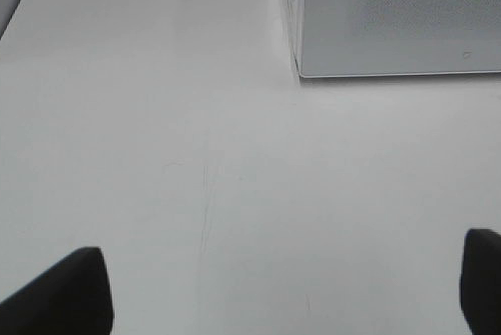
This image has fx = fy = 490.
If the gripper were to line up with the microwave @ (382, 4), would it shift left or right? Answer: In the photo, the microwave @ (382, 4) is found to the right of the gripper.
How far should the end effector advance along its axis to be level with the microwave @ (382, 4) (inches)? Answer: The approach depth from the fingertips to the microwave @ (382, 4) is about 15 inches.
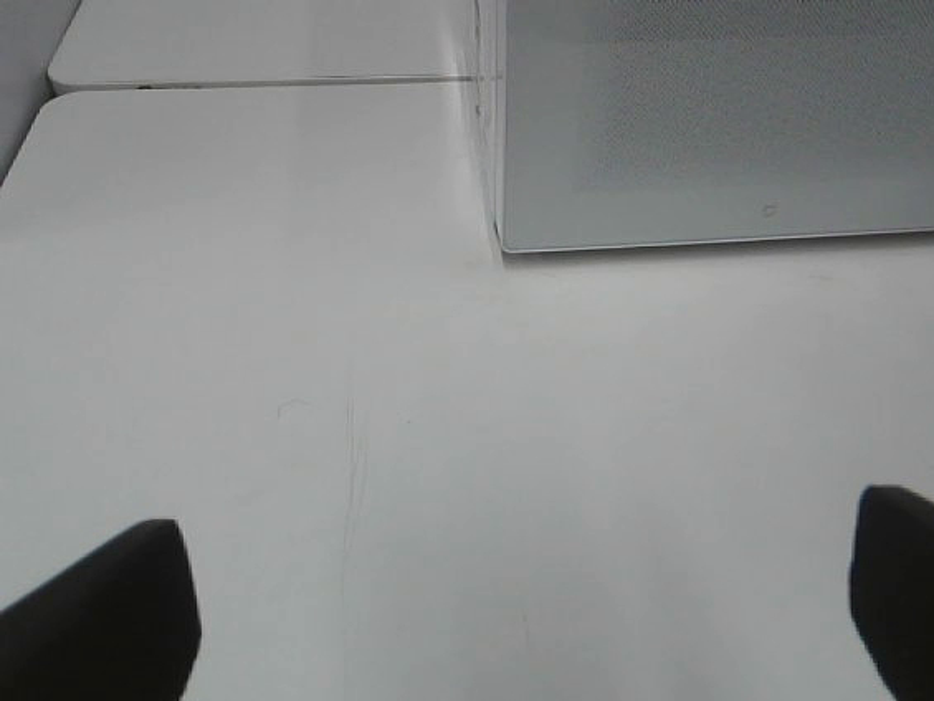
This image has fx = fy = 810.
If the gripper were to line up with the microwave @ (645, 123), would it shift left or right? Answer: In the photo, the microwave @ (645, 123) is found to the right of the gripper.
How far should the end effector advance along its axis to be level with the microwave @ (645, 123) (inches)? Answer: The approach depth from the fingertips to the microwave @ (645, 123) is about 15 inches.
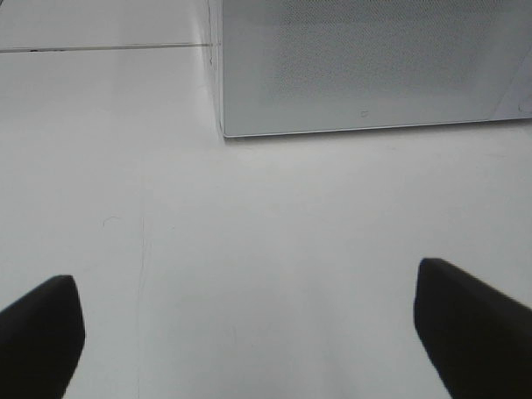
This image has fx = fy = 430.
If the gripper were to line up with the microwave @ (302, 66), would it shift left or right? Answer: In the photo, the microwave @ (302, 66) is found to the right of the gripper.
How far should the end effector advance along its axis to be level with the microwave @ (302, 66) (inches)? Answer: The approach depth from the fingertips to the microwave @ (302, 66) is about 15 inches.
